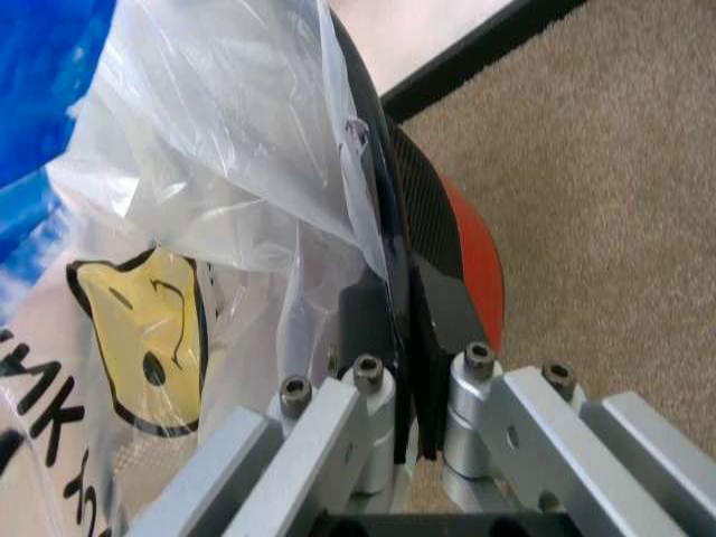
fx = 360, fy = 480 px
Which is at less depth: pixel <427, 111> or pixel <480, 357>? pixel <480, 357>
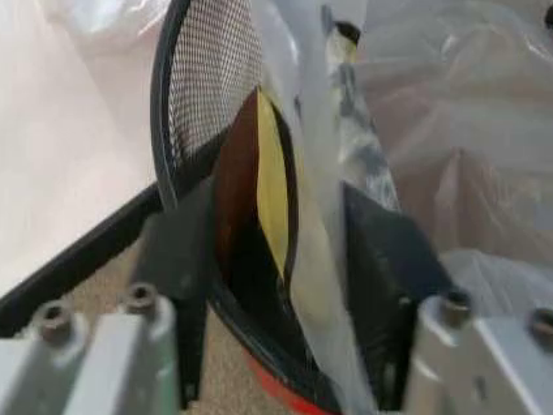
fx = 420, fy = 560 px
Which is at less depth: pixel <30, 30> or pixel <26, 204>? pixel <30, 30>
